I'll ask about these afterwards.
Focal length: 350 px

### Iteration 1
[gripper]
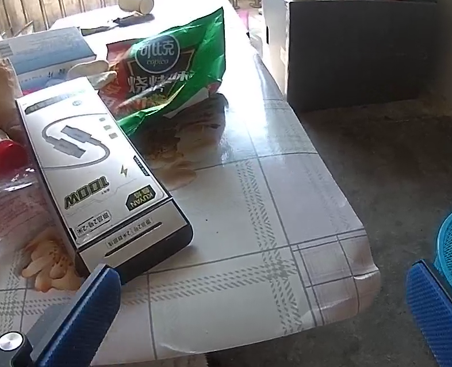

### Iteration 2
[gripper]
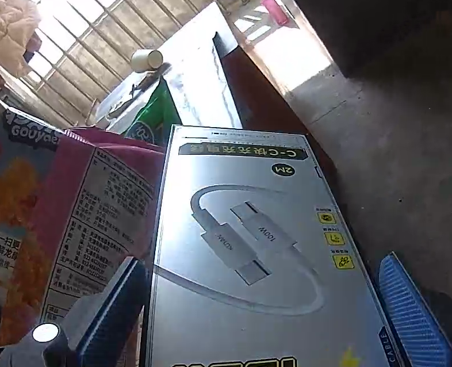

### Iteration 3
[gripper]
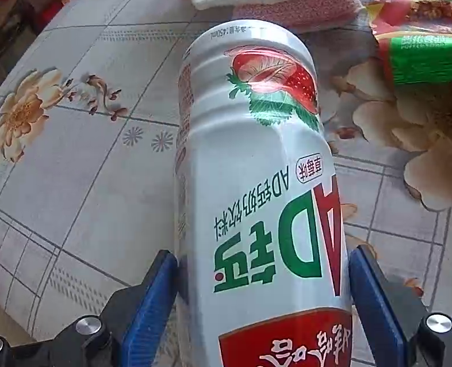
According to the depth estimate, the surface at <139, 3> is 281 millimetres from the camera.
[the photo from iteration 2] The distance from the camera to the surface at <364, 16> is 933 millimetres.
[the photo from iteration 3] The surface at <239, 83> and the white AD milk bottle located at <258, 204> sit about 46 millimetres from each other.
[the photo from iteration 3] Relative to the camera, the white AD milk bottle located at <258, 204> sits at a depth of 102 millimetres.
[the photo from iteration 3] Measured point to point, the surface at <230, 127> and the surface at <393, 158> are 78 millimetres apart.
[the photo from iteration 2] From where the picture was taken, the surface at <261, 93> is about 754 millimetres away.
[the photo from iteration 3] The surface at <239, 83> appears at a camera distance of 121 millimetres.
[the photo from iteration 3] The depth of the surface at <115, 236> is 174 millimetres.
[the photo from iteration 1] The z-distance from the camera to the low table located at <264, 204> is 270 millimetres.
